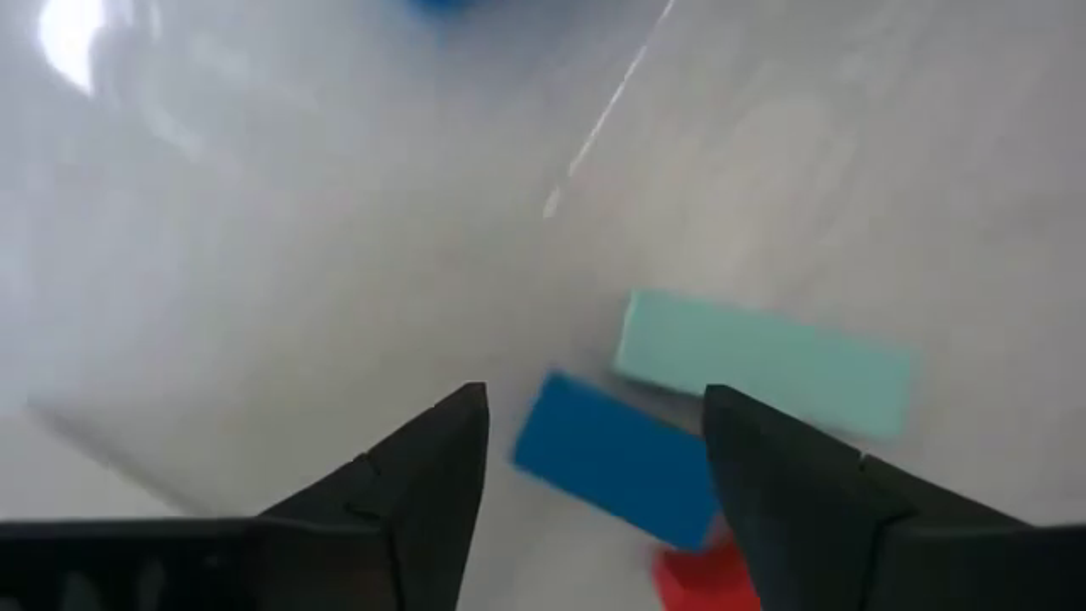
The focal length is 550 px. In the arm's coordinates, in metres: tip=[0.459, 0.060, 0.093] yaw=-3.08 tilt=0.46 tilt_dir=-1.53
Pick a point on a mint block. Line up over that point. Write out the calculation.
Mint block: at (766, 360)
Spot straight below the gripper: (577, 392)
Error right in the image ≈ 0.064 m
Error up in the image ≈ 0.010 m
Image right, in the arm's axes = (cos(yaw), sin(yaw)) = (cos(-3.08), sin(-3.08)) = (-0.998, -0.062)
Image up, in the arm's axes = (-sin(yaw), cos(yaw)) = (0.062, -0.998)
Move = error right · image right + error up · image up = 0.064 · (-0.998, -0.062) + 0.010 · (0.062, -0.998) = (-0.063, -0.014) m
Goal = tip + move = (0.459, 0.060) + (-0.063, -0.014) = (0.396, 0.046) m
Length of the move = √((-0.063)² + (-0.014)²) = 0.065 m
Lined up before the move (within 0.02 m)? 0.065 ≥ 0.02, so no
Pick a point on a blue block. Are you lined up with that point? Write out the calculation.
Blue block: at (615, 459)
Spot straight below the gripper: (577, 392)
Error right in the image ≈ 0.013 m
Error up in the image ≈ -0.022 m
Image right, in the arm's axes = (cos(yaw), sin(yaw)) = (cos(-3.08), sin(-3.08)) = (-0.998, -0.062)
Image up, in the arm's axes = (-sin(yaw), cos(yaw)) = (0.062, -0.998)
Move = error right · image right + error up · image up = 0.013 · (-0.998, -0.062) + (-0.022) · (0.062, -0.998) = (-0.014, 0.021) m
Goal = tip + move = (0.459, 0.060) + (-0.014, 0.021) = (0.445, 0.081) m
Length of the move = √((-0.014)² + 0.021²) = 0.025 m
Lined up (within 0.02 m)? 0.025 ≥ 0.02, so no
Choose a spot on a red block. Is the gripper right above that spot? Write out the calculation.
Red block: at (713, 576)
Spot straight below the gripper: (577, 392)
Error right in the image ≈ 0.045 m
Error up in the image ≈ -0.061 m
Image right, in the arm's axes = (cos(yaw), sin(yaw)) = (cos(-3.08), sin(-3.08)) = (-0.998, -0.062)
Image up, in the arm's axes = (-sin(yaw), cos(yaw)) = (0.062, -0.998)
Move = error right · image right + error up · image up = 0.045 · (-0.998, -0.062) + (-0.061) · (0.062, -0.998) = (-0.049, 0.058) m
Goal = tip + move = (0.459, 0.060) + (-0.049, 0.058) = (0.410, 0.118) m
Length of the move = √((-0.049)² + 0.058²) = 0.076 m
Lined up (within 0.02 m)? 0.076 ≥ 0.02, so no
